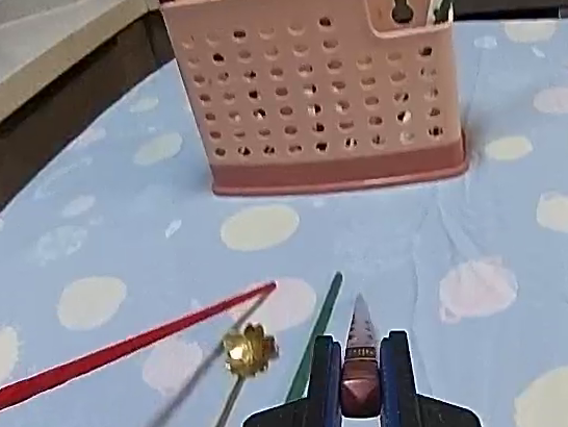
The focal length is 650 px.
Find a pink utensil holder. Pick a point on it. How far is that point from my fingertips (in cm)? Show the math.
Where the fingertips would meet: pixel (368, 376), depth ~ 12.9 cm
Pink utensil holder: pixel (309, 93), depth ~ 41.3 cm
Forward = object depth - fingertip depth = 41.3 - 12.9 = 28.4 cm
Right of the fingertips ~ -3.6 cm
Down from the fingertips ~ -10.4 cm
Distance = sqrt(forward**2 + right**2 + down**2) = sqrt(28.4**2 + (-3.6)**2 + (-10.4)**2) = 30.5 cm
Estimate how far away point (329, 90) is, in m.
0.41
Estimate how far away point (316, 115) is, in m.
0.42
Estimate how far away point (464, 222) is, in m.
0.39
